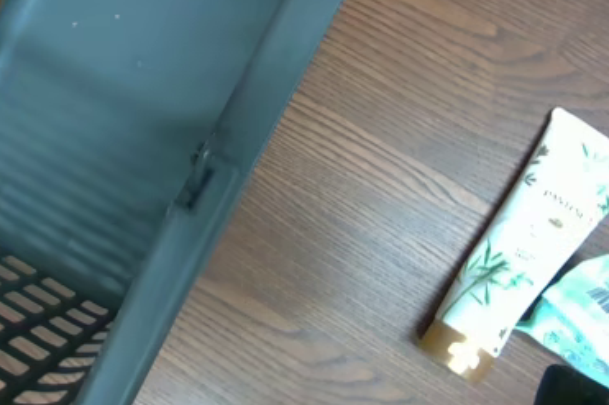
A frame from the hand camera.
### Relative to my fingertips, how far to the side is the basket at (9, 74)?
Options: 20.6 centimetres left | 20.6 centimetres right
20.6 centimetres left

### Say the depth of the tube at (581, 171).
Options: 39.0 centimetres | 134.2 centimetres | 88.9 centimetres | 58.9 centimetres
39.0 centimetres

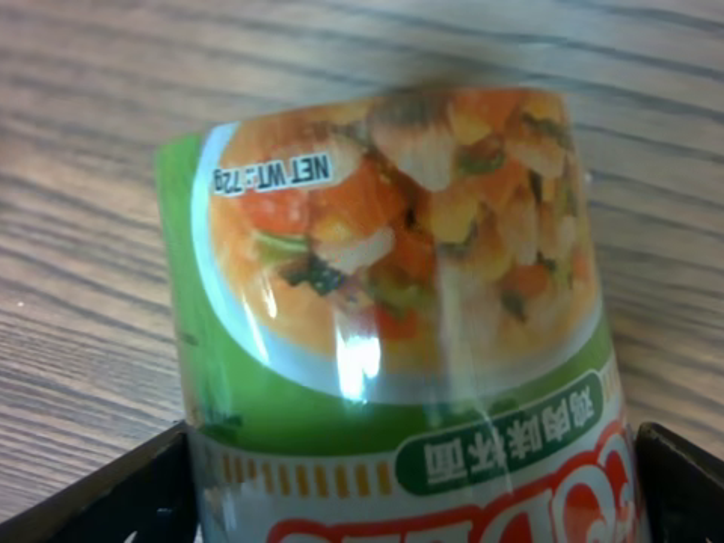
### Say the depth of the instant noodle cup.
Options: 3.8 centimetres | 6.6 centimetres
6.6 centimetres

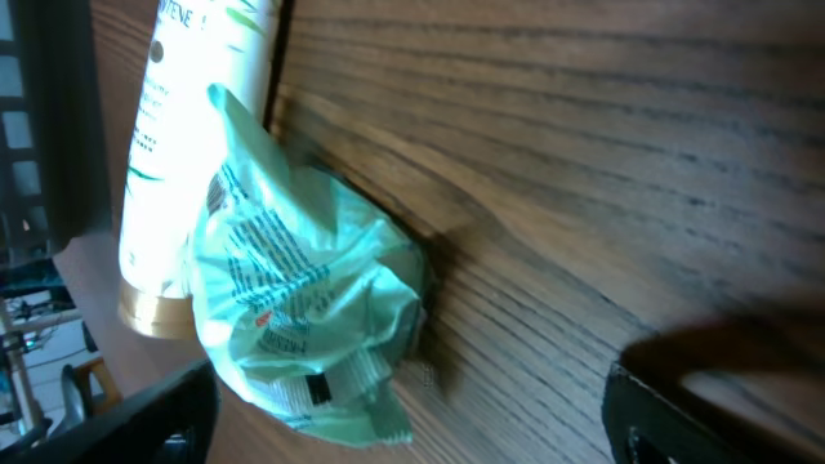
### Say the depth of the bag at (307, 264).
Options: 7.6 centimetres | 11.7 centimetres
11.7 centimetres

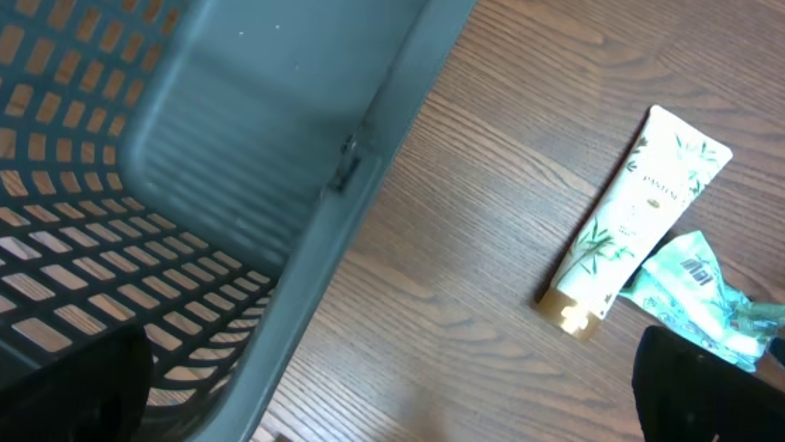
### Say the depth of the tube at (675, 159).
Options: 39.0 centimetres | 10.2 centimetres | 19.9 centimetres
39.0 centimetres

